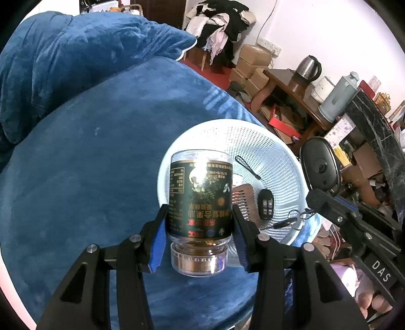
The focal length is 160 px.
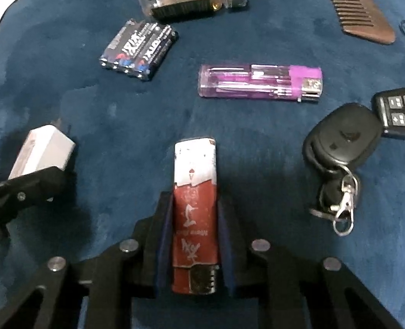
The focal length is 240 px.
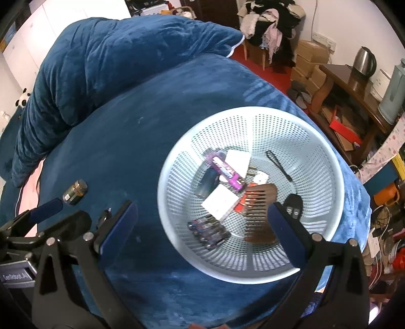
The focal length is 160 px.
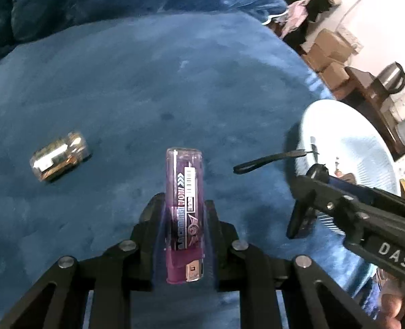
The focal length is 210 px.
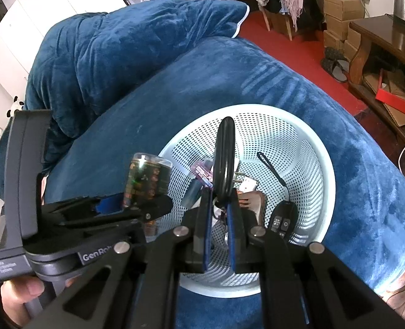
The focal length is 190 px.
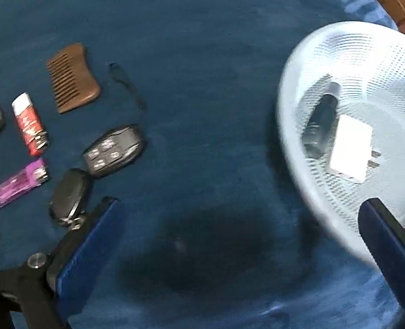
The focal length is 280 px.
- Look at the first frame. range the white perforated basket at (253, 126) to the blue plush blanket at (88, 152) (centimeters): 39.5
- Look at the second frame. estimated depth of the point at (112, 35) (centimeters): 17.2
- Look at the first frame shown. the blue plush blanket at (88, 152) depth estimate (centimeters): 32.1
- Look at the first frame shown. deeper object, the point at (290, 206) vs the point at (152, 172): point at (152, 172)
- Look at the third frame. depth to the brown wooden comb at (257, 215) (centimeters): 21.7
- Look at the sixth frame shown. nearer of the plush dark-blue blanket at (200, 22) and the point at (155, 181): point at (155, 181)
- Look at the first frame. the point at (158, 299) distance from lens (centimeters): 19.7
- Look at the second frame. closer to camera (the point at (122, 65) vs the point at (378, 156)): point at (378, 156)
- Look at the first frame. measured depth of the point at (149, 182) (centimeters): 30.0
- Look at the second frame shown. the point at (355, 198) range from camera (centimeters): 10.6
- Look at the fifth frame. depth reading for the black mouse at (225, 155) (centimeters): 11.9
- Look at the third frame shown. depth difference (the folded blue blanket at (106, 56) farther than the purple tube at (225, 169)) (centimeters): 17.4
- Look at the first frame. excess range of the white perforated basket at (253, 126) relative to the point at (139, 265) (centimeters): 23.5
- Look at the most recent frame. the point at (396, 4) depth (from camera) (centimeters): 95.2
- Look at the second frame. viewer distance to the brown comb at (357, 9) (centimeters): 13.4
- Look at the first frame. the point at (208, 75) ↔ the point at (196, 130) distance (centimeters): 146.5
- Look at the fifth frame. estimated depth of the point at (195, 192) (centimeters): 30.7
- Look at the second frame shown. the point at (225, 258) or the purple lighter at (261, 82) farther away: purple lighter at (261, 82)
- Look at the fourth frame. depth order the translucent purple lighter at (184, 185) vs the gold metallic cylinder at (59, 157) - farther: gold metallic cylinder
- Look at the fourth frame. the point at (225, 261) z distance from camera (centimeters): 7.5
